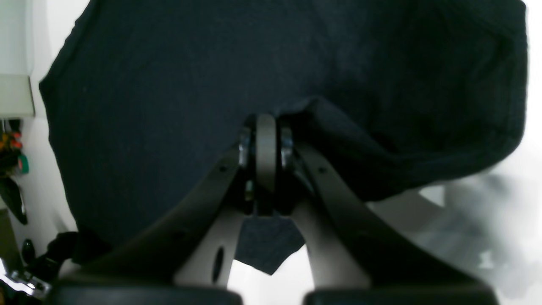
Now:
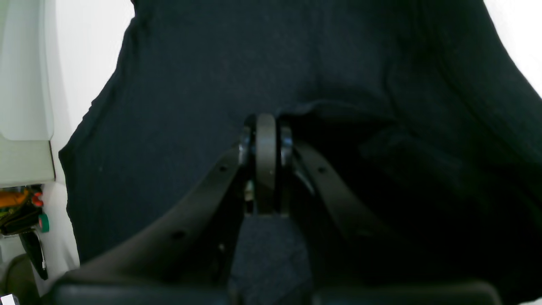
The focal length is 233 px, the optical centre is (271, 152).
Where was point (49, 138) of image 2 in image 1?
[28, 73]
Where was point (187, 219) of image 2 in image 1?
on the gripper
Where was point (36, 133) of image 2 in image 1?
[15, 67]
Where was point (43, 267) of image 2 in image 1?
[22, 212]
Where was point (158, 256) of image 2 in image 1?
on the gripper
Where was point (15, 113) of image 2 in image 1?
out of view
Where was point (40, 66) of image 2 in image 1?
out of view
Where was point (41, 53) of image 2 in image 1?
out of view
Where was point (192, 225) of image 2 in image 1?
on the gripper
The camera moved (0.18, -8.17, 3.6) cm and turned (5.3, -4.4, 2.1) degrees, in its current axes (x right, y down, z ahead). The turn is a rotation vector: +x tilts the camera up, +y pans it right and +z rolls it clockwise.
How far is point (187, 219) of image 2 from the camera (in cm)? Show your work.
Match in image 1: it moves with the camera, so can't triangulate
Depth by eye ≈ 6.2 cm
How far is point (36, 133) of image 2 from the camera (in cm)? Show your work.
Match in image 1: (15, 67)
Lens distortion: too large to triangulate
Depth by eye ≈ 54.9 cm
